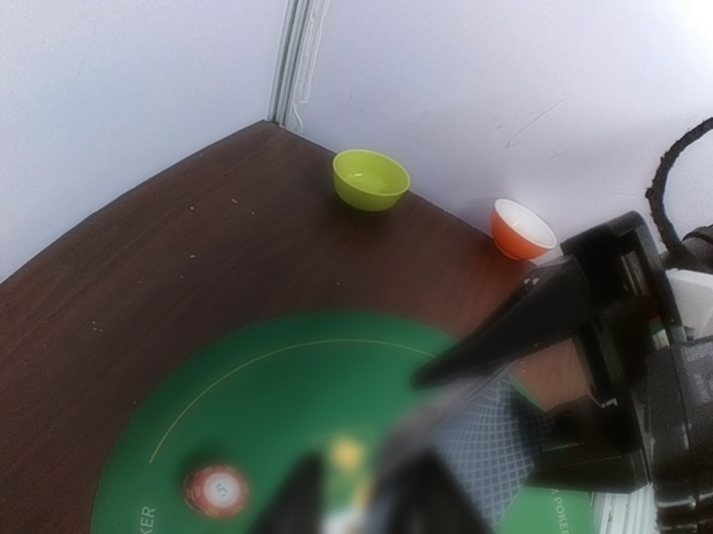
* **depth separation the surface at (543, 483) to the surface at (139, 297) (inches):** 8.9
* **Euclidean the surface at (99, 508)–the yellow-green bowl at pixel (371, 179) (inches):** 21.1
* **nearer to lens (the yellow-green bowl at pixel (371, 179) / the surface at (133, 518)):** surface at (133, 518)
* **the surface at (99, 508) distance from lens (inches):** 8.1
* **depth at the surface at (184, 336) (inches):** 13.2
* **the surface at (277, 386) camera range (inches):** 12.9
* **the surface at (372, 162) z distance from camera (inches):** 21.9
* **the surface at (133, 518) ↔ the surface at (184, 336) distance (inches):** 7.1
